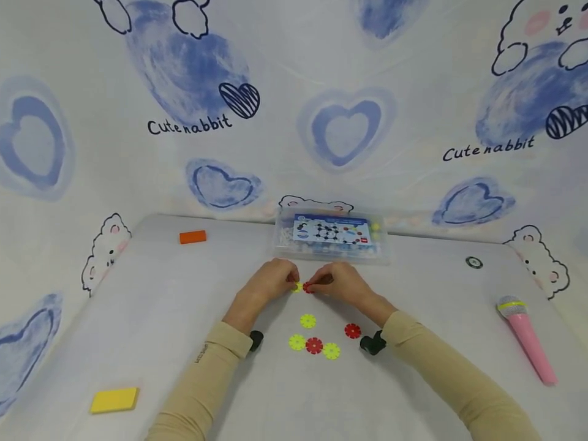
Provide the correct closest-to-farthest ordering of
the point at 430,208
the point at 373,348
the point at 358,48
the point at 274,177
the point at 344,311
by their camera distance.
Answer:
the point at 358,48 < the point at 373,348 < the point at 344,311 < the point at 274,177 < the point at 430,208

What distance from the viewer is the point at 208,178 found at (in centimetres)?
65.3

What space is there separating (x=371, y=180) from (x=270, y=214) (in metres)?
0.281

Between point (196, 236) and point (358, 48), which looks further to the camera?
point (196, 236)

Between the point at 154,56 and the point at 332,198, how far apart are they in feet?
1.527

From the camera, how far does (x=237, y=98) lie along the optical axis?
487 mm

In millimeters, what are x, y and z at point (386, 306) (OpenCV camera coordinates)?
(164, 168, 499)

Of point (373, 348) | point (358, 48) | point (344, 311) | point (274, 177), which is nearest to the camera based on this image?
point (358, 48)

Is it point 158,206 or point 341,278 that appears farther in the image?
point 158,206

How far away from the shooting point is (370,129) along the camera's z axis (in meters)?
0.546

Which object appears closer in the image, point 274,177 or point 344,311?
point 344,311

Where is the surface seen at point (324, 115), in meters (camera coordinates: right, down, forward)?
(0.054, -0.204, 0.496)

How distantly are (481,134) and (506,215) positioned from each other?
297 millimetres

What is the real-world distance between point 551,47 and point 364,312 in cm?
57.3

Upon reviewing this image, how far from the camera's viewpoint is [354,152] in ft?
1.876

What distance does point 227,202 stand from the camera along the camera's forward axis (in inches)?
28.45

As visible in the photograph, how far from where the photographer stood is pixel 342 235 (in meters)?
0.690

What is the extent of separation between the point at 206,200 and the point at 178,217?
0.099 meters

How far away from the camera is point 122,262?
2.157 feet

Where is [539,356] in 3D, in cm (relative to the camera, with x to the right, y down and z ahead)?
(46.8, 28.7, 53.3)

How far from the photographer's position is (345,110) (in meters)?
0.503

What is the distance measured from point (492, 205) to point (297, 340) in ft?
1.977

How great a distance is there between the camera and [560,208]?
626 mm
